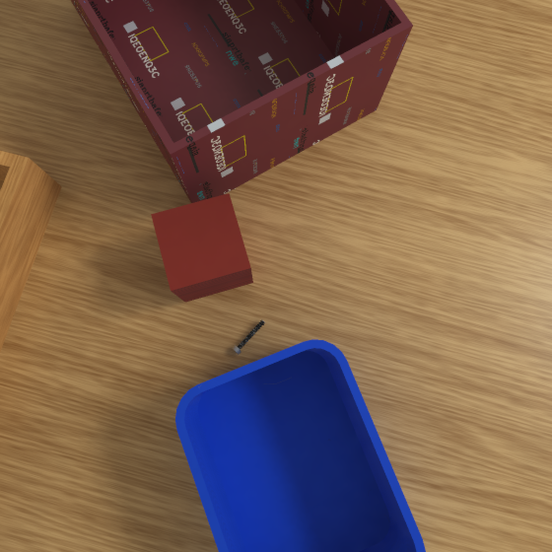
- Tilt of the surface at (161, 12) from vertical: 90°
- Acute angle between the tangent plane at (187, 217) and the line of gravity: 90°
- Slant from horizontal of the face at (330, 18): 90°
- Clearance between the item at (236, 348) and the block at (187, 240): 2.6 centimetres
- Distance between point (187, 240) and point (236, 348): 8.0 centimetres
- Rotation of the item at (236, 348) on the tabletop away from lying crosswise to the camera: 47°
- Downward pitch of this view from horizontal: 79°
